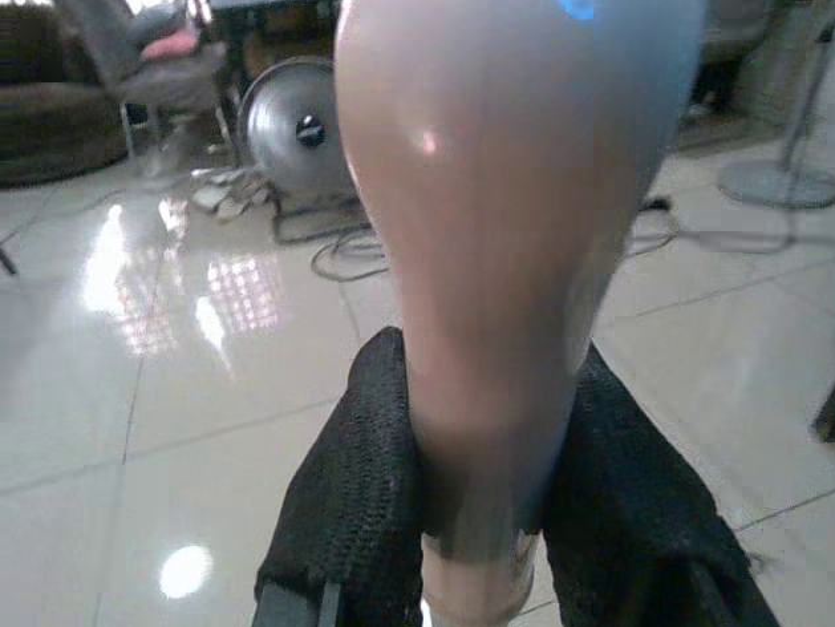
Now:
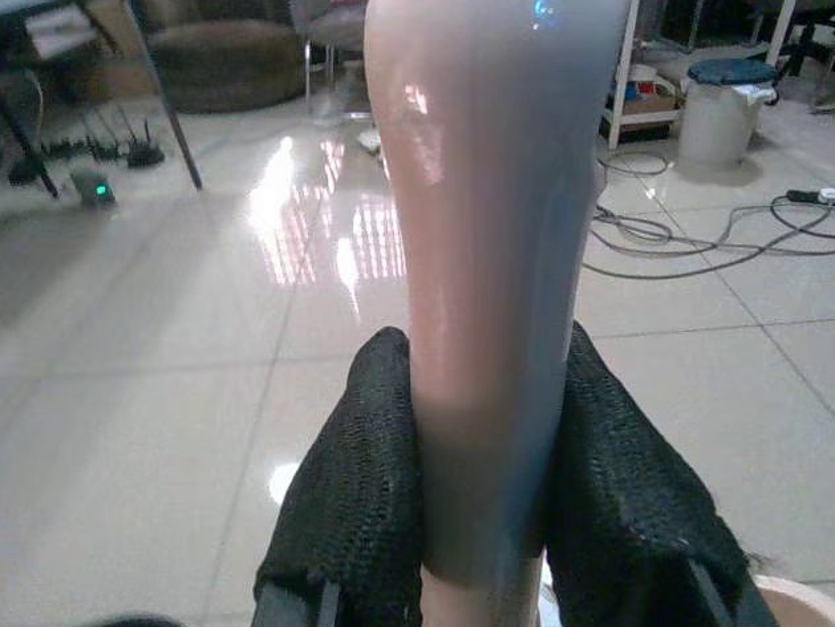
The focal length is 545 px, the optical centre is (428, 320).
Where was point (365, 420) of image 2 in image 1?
on the gripper
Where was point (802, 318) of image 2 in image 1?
[623, 317]
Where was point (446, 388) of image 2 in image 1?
moved
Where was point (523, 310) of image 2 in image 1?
moved
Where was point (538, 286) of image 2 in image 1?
moved
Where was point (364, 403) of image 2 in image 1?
on the gripper
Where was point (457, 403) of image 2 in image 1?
moved
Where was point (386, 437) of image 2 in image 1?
on the gripper
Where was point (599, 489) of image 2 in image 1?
on the gripper
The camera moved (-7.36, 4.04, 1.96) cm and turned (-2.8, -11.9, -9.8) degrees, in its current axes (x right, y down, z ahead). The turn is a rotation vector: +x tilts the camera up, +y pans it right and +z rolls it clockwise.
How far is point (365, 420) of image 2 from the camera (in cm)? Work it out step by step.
Match in image 1: it moves with the camera, so can't triangulate
Depth by eye ≈ 6.4 cm
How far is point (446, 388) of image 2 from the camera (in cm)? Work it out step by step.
Match in image 1: it moved, so can't triangulate
Depth by eye ≈ 6.2 cm
